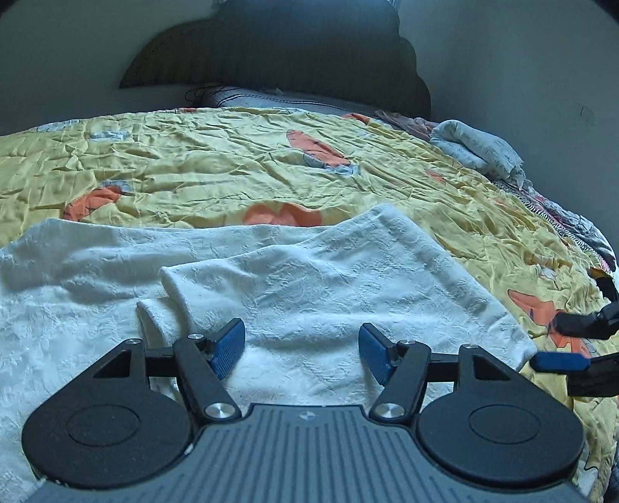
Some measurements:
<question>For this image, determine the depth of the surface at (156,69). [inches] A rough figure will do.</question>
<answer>approximately 37 inches</answer>
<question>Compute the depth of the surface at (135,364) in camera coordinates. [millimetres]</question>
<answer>approximately 73 millimetres</answer>
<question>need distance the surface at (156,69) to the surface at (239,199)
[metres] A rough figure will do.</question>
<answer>approximately 1.18 metres</answer>
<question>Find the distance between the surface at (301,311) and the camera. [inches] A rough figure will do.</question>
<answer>approximately 7 inches</answer>
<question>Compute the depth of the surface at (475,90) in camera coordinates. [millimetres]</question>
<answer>approximately 1665 millimetres</answer>
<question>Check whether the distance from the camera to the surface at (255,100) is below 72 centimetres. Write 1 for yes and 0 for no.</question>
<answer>0</answer>
